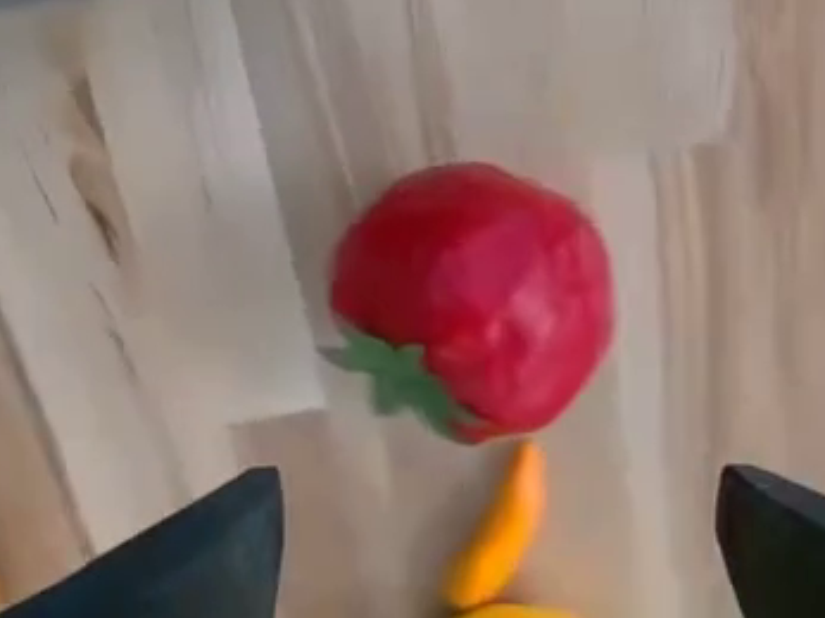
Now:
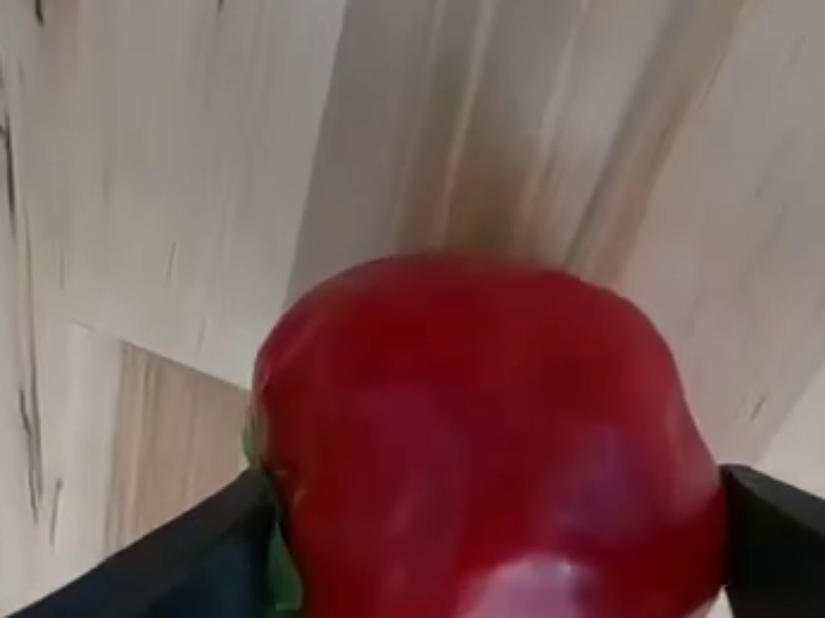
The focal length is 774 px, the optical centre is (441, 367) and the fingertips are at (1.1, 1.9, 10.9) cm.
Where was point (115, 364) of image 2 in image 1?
[229, 442]
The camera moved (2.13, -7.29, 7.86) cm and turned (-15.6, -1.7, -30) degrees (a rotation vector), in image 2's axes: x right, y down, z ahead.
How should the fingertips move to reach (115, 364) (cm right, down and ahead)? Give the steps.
Same point in image 1: (229, 442)
Lens distortion: small
Corrected for the turn = (229, 442) rotated by (15.6, 1.7, 30) degrees = (293, 126)
Disparity in y = 126 - 364 = -238 px
Pixels from centre = 126 - 367 = -241 px
Depth = (focal length * move down - pixels from centre * move ahead) / disparity = (774 * (-7.29) - (-241) * 7.86) / (-238) = (-5642.46 - (-1894.26)) / (-238) = -3748.2 / (-238) = 15.7 cm
Right of the camera = (x - centre x) * depth / focal length = (115 - 441) * 15.7 / 774 = -6.6 cm
Down from the camera = (y - centre y) * depth / focal length = (364 - 367) * 15.7 / 774 = -0.1 cm
Offset = (right, down, depth) - fingertips = (-6.6, -0.1, 15.7) - (1.1, 1.9, 10.9) = (-7.7, -2.0, 4.8) cm
Between the fingers? no
